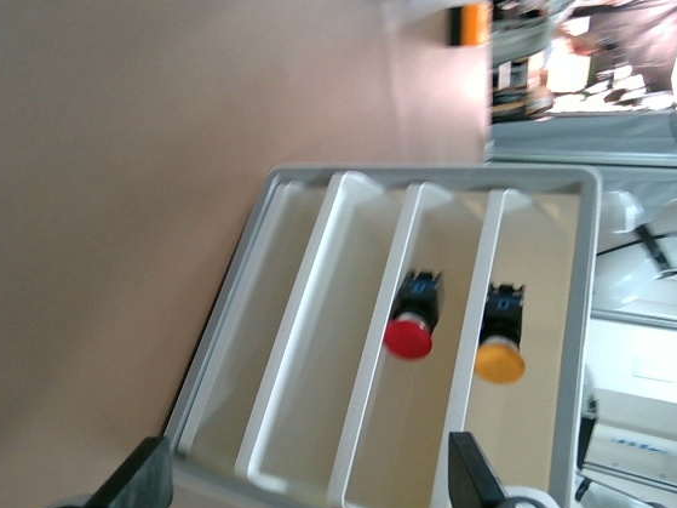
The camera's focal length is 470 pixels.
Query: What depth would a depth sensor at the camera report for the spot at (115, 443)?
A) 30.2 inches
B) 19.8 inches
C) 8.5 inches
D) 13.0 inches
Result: D)
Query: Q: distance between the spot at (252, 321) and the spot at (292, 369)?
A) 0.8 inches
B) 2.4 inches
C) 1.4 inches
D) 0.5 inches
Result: B)
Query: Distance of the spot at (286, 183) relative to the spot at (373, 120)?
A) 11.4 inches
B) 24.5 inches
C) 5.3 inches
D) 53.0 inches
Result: A)
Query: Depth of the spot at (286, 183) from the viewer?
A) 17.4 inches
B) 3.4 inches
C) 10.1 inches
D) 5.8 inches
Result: A)
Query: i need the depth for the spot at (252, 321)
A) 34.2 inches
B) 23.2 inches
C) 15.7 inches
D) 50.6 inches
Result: C)
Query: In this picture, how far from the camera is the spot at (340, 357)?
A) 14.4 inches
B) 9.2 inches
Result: A)
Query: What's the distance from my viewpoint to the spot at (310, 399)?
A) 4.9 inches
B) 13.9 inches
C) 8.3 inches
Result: B)
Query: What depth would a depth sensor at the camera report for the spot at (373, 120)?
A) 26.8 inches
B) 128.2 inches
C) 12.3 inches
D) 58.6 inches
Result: A)
